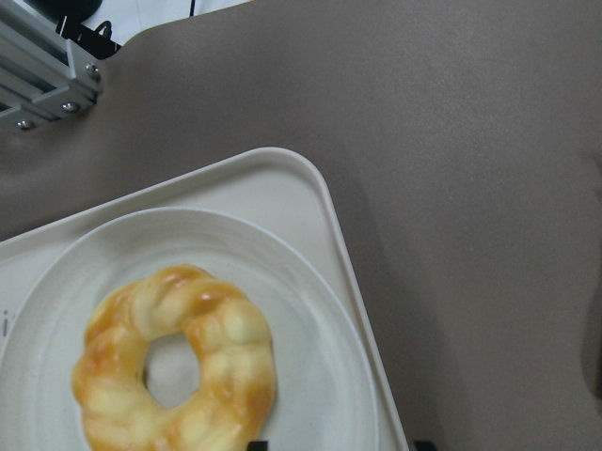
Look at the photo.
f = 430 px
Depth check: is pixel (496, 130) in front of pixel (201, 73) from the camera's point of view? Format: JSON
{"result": true}

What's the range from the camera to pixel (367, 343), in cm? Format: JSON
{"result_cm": 22}

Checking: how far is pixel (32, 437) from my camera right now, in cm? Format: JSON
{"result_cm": 23}

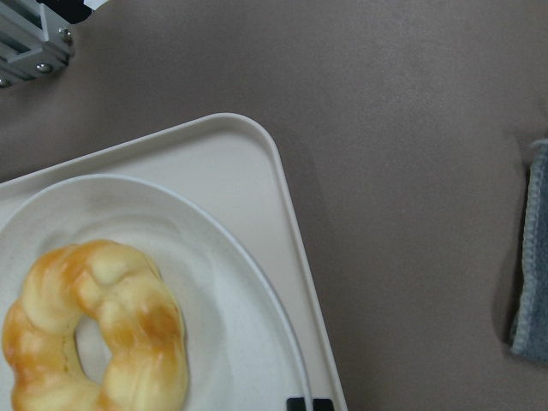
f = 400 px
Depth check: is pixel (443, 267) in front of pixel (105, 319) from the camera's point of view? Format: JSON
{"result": false}

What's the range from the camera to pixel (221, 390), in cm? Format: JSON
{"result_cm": 20}

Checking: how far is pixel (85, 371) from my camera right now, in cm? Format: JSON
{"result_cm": 21}

